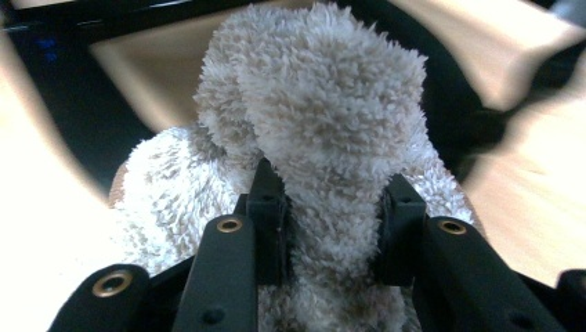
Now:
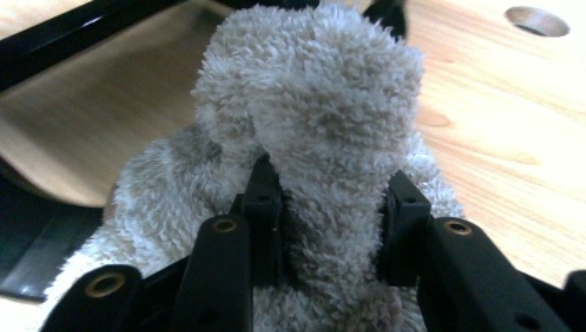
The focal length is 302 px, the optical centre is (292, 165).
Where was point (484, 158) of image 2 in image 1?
[563, 213]
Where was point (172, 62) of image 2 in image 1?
hidden
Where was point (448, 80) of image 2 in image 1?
[532, 131]
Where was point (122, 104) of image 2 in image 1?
hidden
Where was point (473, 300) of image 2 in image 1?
on the gripper
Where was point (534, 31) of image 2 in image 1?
out of view
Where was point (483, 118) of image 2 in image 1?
[563, 175]
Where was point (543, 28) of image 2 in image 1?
out of view
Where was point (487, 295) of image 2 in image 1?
on the gripper
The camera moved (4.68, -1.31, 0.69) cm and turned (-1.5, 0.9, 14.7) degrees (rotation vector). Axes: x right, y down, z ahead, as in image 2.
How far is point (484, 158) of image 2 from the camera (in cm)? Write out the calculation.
Same point in image 1: (563, 213)
Lens distortion: small
Corrected for the turn = (563, 213) rotated by (1.5, -0.9, -14.7) degrees = (557, 136)
Disparity in x = 557 - 484 = 73 px
Pixels from centre = 557 - 292 = 265 px
Depth = (focal length × move right - pixels from centre × move ahead) / disparity = (302 × 4.68 - 265 × 0.69) / 73 = (1413.36 - 182.85) / 73 = 1230.51 / 73 = 16.9 cm
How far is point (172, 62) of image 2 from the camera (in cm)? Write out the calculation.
Same point in image 1: hidden, so can't triangulate
Estimated depth ≈ 20.6 cm
